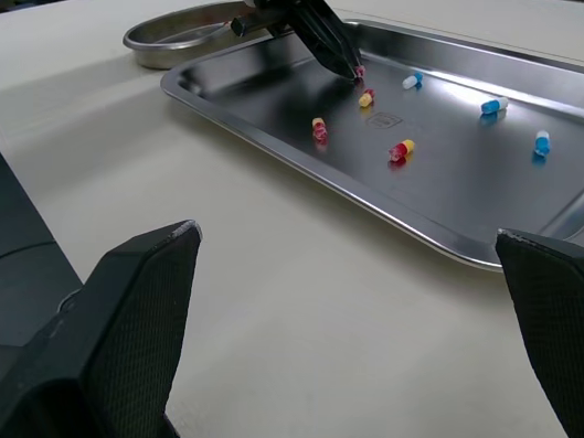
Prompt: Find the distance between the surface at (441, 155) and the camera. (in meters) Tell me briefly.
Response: The surface at (441, 155) has a depth from the camera of 0.266 m.

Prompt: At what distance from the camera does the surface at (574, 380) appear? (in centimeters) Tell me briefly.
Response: The surface at (574, 380) has a depth from the camera of 7.1 cm.

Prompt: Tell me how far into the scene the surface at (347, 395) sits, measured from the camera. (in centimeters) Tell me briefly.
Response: Relative to the camera, the surface at (347, 395) sits at a depth of 14.9 cm.

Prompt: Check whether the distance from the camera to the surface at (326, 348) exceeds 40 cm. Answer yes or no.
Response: No.

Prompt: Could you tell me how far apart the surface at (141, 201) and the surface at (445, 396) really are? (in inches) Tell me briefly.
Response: The straight-line distance between the surface at (141, 201) and the surface at (445, 396) is 7.6 in.

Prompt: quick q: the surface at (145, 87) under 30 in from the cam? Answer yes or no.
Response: Yes.

